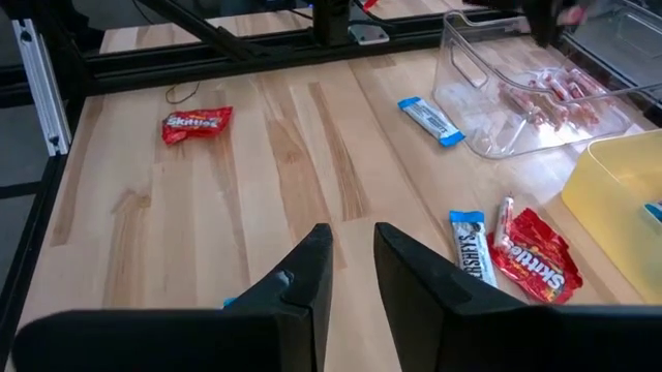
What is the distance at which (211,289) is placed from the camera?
0.291m

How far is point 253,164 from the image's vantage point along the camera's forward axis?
383 millimetres

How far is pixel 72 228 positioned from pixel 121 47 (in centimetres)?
34.8

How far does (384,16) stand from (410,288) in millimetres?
637

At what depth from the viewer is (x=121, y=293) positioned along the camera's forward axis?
0.287m

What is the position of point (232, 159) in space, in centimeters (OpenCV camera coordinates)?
(-11.0, -2.7, 38.7)

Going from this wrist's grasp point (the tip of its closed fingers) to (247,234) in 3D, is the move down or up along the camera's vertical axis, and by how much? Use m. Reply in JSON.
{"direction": "down", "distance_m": 0.030}

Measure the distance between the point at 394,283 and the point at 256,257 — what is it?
0.245 meters

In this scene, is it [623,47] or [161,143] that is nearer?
[161,143]

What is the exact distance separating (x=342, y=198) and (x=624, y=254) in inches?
10.26

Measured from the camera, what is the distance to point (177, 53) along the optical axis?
0.493 metres

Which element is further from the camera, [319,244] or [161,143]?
[161,143]

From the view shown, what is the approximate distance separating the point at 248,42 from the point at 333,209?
0.970ft

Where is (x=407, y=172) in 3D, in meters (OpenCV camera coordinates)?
(0.088, -0.013, 0.379)

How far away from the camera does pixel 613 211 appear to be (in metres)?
0.299

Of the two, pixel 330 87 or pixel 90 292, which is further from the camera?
pixel 330 87

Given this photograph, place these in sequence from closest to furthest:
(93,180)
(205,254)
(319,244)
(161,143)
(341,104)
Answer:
(319,244) < (205,254) < (93,180) < (161,143) < (341,104)

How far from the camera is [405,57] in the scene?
52.8cm

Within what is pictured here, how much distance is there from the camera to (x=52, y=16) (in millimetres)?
382

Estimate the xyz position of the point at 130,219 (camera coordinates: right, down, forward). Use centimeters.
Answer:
(-19.7, 3.6, 33.5)

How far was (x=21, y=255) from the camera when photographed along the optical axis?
307mm

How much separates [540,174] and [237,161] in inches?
13.58

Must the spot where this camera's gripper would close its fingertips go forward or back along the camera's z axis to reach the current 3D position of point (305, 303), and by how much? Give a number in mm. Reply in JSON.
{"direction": "back", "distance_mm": 50}

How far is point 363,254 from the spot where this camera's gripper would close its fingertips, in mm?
212

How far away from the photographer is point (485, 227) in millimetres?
334

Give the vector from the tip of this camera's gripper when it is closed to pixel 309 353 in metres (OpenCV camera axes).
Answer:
(-0.014, 0.011, -0.051)

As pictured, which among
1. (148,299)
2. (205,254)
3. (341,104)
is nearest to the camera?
(148,299)
